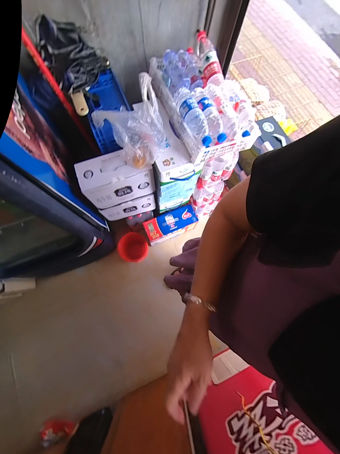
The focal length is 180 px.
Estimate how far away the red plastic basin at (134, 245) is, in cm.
116.3
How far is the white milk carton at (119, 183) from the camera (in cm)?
80.4
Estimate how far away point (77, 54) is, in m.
0.570
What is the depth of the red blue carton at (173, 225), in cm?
119.9
